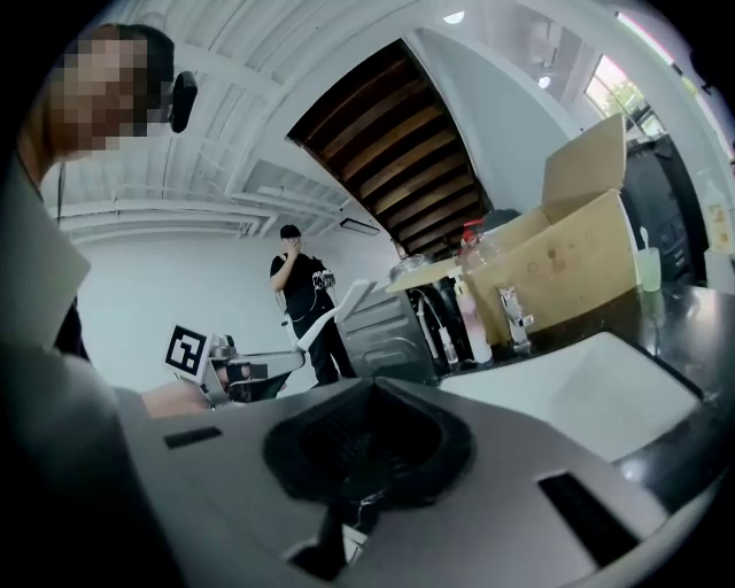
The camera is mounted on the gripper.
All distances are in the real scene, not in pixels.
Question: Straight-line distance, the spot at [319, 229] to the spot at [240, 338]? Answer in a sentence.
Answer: The real-world distance between the spot at [319, 229] and the spot at [240, 338] is approximately 2.14 m.

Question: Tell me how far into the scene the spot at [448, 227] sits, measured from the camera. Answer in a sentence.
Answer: From the viewpoint of this photo, the spot at [448, 227] is 2.26 m away.

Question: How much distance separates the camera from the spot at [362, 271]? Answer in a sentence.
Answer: The camera sees the spot at [362, 271] at a depth of 3.64 m.

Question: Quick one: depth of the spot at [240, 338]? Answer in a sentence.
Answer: The spot at [240, 338] has a depth from the camera of 1.61 m.

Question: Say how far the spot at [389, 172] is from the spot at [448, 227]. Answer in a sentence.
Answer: In the real scene, the spot at [389, 172] and the spot at [448, 227] are separated by 1.17 m, point to point.

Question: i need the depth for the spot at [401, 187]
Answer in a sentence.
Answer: The camera is separated from the spot at [401, 187] by 1.82 m.

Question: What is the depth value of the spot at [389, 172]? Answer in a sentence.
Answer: In this image, the depth of the spot at [389, 172] is roughly 1.61 m.

